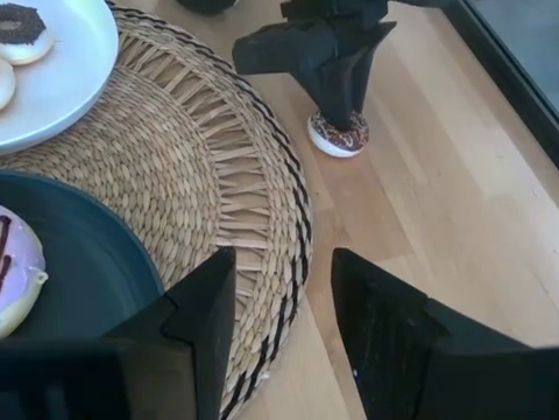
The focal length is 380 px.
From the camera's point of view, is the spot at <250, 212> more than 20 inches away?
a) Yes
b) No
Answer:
b
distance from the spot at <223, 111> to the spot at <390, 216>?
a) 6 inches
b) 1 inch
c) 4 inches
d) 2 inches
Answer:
a
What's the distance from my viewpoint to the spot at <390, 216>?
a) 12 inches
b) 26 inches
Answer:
a
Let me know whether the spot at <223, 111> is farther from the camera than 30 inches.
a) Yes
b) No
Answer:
b
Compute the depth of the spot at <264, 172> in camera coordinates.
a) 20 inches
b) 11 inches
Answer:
b
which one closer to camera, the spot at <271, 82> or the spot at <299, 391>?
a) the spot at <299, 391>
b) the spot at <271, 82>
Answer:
a
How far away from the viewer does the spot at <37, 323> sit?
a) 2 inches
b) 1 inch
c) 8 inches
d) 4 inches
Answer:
c
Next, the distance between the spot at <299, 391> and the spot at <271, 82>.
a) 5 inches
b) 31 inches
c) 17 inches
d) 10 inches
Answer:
d
